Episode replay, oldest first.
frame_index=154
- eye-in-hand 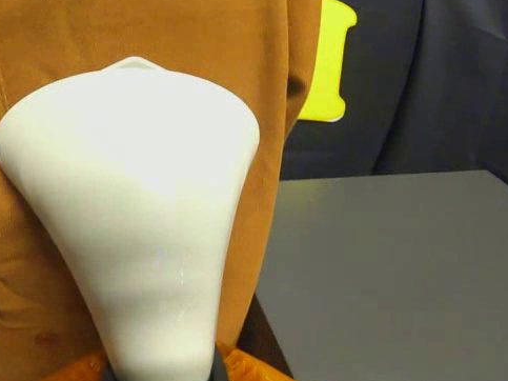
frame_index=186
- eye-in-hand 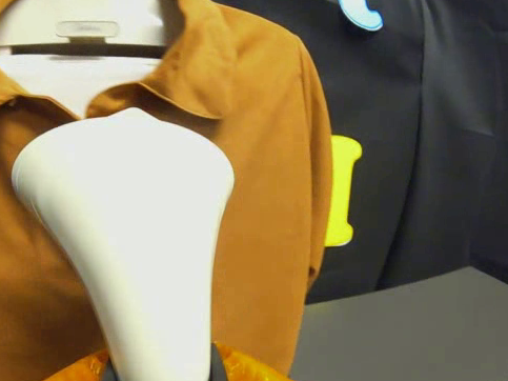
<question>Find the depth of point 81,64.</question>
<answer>About 21 cm.</answer>
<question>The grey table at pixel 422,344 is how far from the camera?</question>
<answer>About 38 cm.</answer>
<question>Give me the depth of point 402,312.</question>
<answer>About 46 cm.</answer>
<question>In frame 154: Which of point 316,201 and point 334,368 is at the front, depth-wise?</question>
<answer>Point 334,368.</answer>
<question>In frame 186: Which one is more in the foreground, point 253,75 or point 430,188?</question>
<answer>Point 253,75.</answer>
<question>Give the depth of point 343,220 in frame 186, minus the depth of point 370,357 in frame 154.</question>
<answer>73 cm.</answer>
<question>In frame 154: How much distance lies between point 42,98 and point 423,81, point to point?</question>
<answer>About 93 cm.</answer>
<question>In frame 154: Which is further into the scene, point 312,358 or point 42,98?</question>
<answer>Point 312,358.</answer>
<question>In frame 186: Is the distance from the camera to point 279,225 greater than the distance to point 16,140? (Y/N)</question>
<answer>Y.</answer>
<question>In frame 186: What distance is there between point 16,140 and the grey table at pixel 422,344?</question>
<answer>About 51 cm.</answer>
